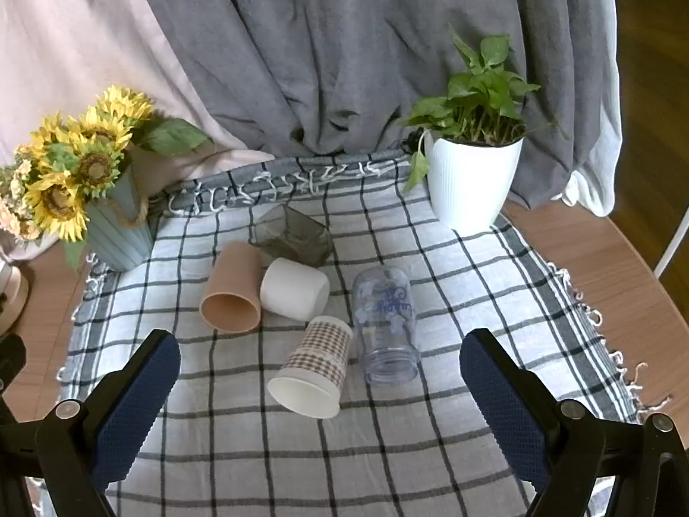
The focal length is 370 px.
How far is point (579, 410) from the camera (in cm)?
6.1
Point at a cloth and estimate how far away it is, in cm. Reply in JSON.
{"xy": [239, 493], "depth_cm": 29.2}
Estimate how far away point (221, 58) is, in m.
0.476
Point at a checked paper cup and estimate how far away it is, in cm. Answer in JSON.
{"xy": [308, 383], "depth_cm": 31.3}
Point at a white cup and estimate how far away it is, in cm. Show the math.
Pixel: (295, 292)
Opposite edges: (263, 280), (326, 301)
Size in pixels = sqrt((326 - 263)**2 + (301 - 280)**2) = 66 px
Physical size ~ 7.8 cm
Depth = focal length * physical size / size in pixels = 370 * 7.8 / 66 = 43.7 cm
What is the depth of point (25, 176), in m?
0.348
